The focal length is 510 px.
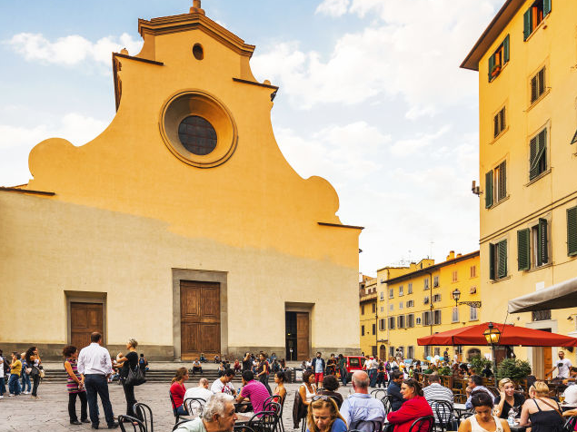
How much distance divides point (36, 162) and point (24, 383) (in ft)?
34.2

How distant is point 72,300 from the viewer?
21.3 m

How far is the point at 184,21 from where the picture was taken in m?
25.2

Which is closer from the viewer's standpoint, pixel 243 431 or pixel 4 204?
pixel 243 431

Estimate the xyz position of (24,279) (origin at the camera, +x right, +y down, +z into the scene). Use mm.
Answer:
(-10775, 2618, 20335)

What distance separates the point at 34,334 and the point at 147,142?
9663mm

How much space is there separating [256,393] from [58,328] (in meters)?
16.1

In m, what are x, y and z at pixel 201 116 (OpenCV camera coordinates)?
(-4.41, -4.99, 25.86)

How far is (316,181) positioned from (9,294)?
15.2 metres

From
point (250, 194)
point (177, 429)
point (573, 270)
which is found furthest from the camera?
point (250, 194)

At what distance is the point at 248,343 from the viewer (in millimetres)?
23777

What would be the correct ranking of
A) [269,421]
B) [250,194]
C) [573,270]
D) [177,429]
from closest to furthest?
[177,429]
[269,421]
[573,270]
[250,194]

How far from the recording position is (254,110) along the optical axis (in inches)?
1037

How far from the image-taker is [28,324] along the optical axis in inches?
793

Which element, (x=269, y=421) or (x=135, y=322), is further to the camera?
(x=135, y=322)

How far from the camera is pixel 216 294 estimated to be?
23.8 m

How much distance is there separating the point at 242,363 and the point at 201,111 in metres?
12.7

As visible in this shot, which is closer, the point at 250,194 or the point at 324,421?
the point at 324,421

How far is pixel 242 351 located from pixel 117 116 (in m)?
12.3

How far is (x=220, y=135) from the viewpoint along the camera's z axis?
84.6ft

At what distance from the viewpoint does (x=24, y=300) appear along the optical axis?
2018cm

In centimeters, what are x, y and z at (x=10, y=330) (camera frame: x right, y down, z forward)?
(-1115, 461, 1982)

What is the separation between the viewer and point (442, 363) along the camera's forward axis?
20128 mm
